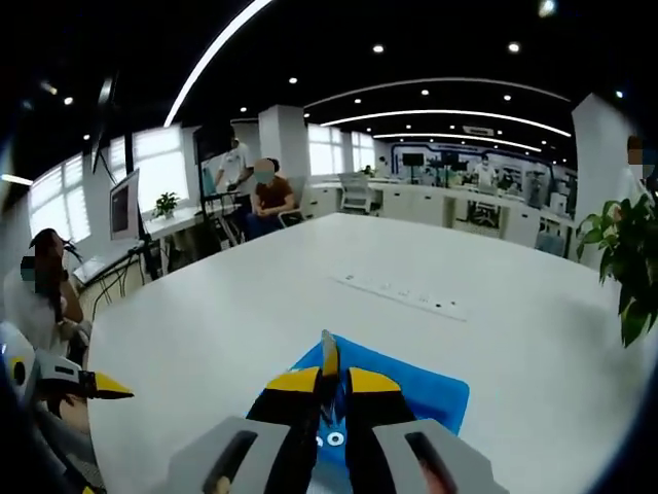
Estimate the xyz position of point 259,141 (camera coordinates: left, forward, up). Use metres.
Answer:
(1.611, 4.159, 2.683)

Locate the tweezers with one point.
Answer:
[329,355]

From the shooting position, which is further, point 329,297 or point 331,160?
point 331,160

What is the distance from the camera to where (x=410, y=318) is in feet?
1.112

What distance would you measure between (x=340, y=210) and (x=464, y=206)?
95.64 inches

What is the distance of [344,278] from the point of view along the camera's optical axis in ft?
1.578

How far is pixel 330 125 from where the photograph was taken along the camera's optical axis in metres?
4.771

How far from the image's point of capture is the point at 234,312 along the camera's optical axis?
0.378 metres

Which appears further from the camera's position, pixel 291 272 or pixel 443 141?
pixel 443 141

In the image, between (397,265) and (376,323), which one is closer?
(376,323)

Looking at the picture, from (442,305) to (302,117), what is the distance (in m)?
4.559

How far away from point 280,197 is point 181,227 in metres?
1.011

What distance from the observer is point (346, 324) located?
0.340m

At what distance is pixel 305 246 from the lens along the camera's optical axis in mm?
681

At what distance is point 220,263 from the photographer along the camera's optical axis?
598 mm

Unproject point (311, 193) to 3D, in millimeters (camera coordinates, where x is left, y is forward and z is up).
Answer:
(314, 3218, 1030)

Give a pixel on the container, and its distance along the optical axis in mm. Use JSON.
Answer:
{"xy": [422, 396], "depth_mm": 187}

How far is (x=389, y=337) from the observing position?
1.003 ft

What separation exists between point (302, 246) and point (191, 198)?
4.200 meters
